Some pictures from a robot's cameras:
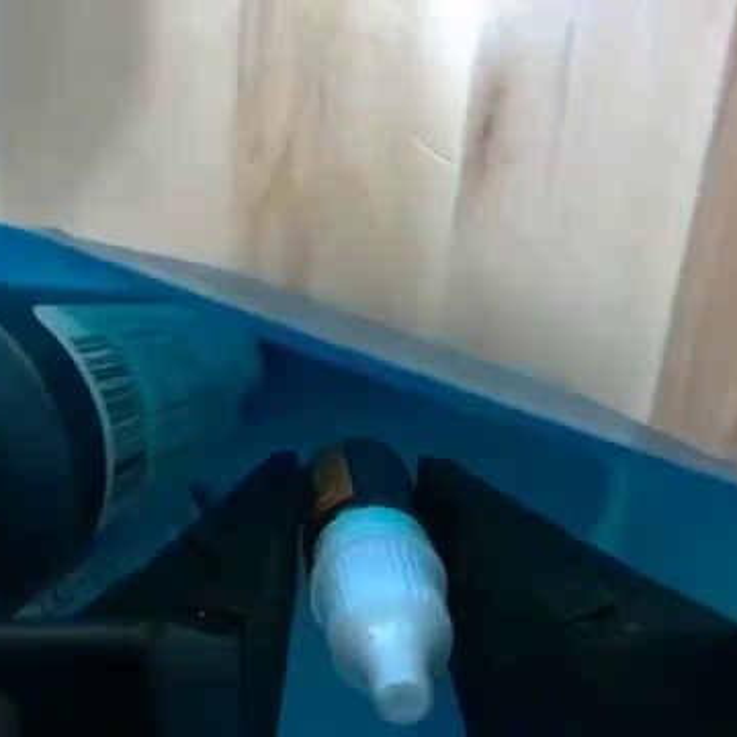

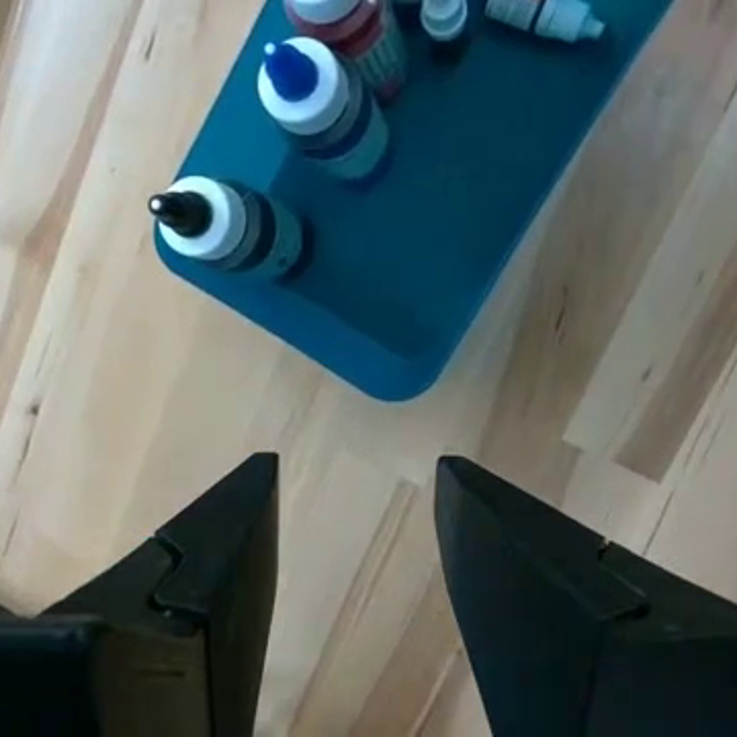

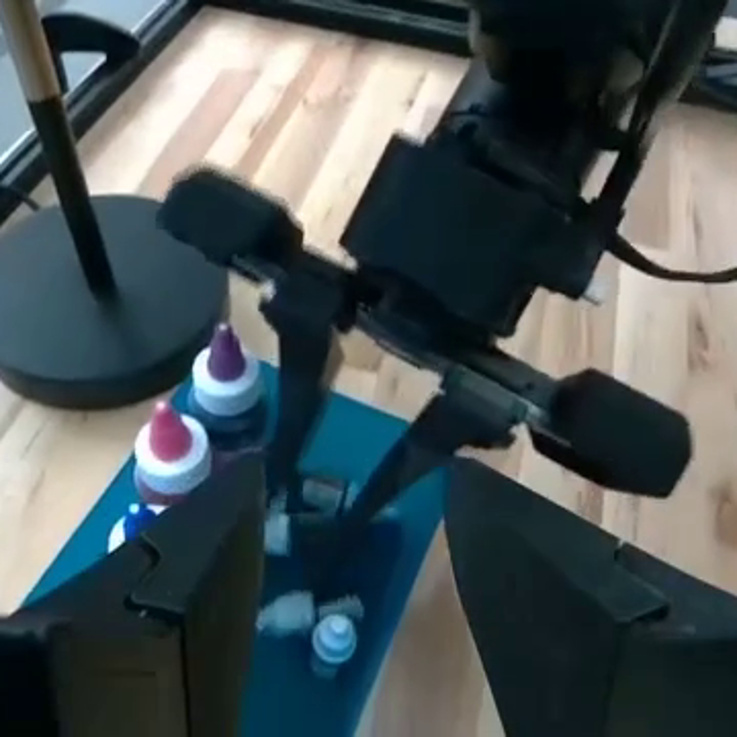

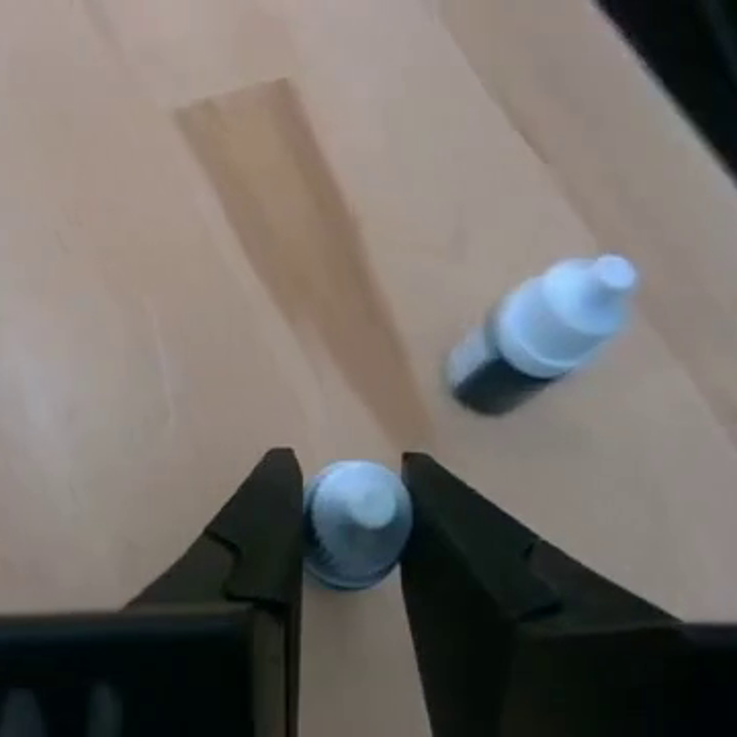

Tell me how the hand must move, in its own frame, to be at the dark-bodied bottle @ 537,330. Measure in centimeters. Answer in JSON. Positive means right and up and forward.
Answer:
{"right_cm": 2.7, "up_cm": 2.6, "forward_cm": 0.6}
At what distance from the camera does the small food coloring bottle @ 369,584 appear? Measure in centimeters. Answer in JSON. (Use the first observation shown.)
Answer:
{"estimate_cm": 7.3}
